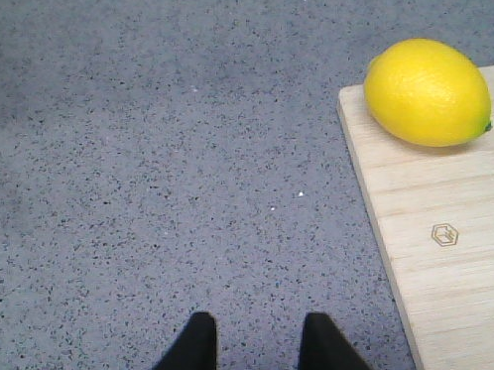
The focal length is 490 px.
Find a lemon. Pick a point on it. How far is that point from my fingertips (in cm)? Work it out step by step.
Where the fingertips would meet: at (258, 347), depth ≈ 11.6 cm
Lemon: at (428, 93), depth ≈ 30.9 cm
Forward = object depth - fingertip depth = 30.9 - 11.6 = 19.3 cm
Right of the fingertips ≈ 10.5 cm
Down from the fingertips ≈ -10.5 cm
Total distance = sqrt(forward^2 + right^2 + down^2) = sqrt(19.3^2 + 10.5^2 + (-10.5)^2) = 24.4 cm
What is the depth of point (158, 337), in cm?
31.3
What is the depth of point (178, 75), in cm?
42.3
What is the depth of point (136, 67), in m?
0.43
